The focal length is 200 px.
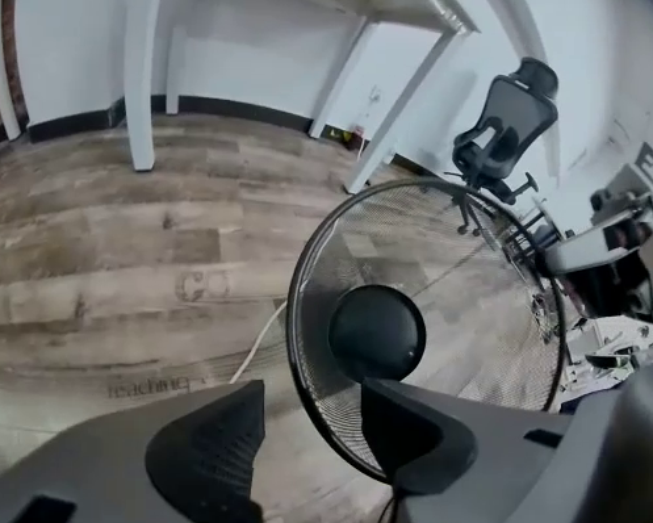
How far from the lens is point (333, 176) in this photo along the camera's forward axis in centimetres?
85.3

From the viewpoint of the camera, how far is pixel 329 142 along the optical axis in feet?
3.660

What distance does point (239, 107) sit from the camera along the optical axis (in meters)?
0.808

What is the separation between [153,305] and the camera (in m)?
0.275

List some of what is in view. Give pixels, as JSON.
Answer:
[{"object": "office chair", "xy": [513, 116]}, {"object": "wastebasket", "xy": [446, 280]}]

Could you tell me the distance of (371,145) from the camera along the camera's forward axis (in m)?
0.682

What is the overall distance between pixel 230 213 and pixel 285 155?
45.4 centimetres

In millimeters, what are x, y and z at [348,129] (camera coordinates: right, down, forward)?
(144, -816, 1129)

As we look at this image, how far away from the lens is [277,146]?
0.814 m

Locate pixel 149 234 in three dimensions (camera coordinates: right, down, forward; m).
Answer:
(-0.385, -0.071, 0.343)

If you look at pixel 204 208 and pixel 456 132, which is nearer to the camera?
pixel 204 208

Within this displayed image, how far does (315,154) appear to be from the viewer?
92.7cm

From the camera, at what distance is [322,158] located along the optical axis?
925 mm

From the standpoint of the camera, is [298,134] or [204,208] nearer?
[204,208]

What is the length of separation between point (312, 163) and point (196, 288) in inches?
28.71

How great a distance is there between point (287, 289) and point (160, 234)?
1.024 feet

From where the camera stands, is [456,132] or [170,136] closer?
[170,136]

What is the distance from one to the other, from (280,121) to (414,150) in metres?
1.037
